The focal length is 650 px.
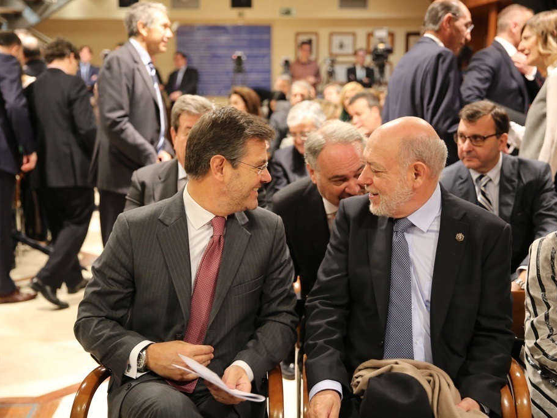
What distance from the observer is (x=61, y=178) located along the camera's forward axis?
15.3ft

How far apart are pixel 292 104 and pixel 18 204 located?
9.01ft

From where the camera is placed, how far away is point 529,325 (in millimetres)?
2021

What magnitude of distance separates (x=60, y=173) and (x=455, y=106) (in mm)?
2797

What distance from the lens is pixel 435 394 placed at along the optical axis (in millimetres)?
1761

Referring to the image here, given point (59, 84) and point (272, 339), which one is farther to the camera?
point (59, 84)

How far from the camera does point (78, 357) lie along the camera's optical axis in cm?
367

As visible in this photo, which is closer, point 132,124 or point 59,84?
point 132,124

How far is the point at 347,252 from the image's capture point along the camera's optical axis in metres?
2.03

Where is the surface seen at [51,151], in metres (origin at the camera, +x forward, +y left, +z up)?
(4.68, 1.65, 0.42)

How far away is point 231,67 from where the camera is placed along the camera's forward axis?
1371 cm

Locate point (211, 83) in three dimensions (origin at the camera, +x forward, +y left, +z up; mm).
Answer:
(13746, 1419, 2662)

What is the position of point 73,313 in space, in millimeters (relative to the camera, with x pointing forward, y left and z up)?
(4406, 1398, -714)

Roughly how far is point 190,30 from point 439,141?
12011 millimetres

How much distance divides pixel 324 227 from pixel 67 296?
292cm

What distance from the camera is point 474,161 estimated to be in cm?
288

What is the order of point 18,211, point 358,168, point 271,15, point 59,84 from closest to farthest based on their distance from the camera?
point 358,168, point 59,84, point 18,211, point 271,15

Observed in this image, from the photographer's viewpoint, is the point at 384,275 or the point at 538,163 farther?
the point at 538,163

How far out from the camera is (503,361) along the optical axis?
74.1 inches

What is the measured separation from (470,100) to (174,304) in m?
2.59

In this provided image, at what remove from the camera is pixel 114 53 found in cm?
368

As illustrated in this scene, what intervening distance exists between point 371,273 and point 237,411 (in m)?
0.57

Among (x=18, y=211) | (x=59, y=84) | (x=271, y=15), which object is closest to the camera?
(x=59, y=84)
